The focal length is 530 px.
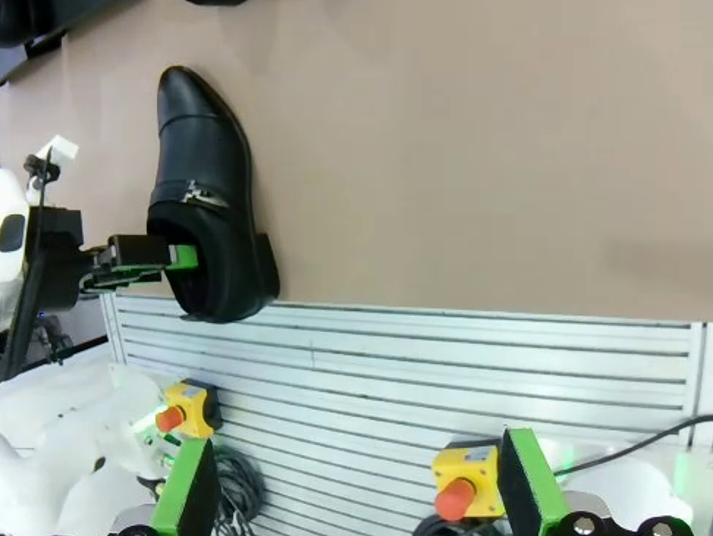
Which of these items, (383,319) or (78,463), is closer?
(383,319)

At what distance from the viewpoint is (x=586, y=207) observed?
1.211 feet

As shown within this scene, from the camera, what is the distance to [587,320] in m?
0.52

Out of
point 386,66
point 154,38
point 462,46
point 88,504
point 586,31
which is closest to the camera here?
point 586,31

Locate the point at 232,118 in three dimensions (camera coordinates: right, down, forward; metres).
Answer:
(-0.125, -0.152, 0.518)

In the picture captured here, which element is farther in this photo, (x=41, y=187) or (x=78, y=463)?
(x=78, y=463)

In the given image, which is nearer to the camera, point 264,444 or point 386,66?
point 386,66

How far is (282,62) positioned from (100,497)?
1.05 m

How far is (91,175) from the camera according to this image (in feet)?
2.24

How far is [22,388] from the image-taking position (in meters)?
1.04

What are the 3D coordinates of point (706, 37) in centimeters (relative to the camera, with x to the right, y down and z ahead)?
(24.4, -16.4, 29.2)

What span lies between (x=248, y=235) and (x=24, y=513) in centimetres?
56.0

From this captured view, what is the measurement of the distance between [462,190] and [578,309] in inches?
5.16

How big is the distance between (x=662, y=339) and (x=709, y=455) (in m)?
0.14

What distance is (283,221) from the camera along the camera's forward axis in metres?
0.52

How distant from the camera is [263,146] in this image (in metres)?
0.51

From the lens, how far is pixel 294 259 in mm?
525

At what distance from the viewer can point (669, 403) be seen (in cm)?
48.1

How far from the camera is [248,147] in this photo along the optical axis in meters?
0.52

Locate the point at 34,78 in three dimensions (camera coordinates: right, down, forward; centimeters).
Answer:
(-52.4, -31.6, 72.5)

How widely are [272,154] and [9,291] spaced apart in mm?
274

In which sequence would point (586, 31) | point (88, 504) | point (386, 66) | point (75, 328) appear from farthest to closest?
point (75, 328)
point (88, 504)
point (386, 66)
point (586, 31)

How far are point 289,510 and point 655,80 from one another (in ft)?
2.67
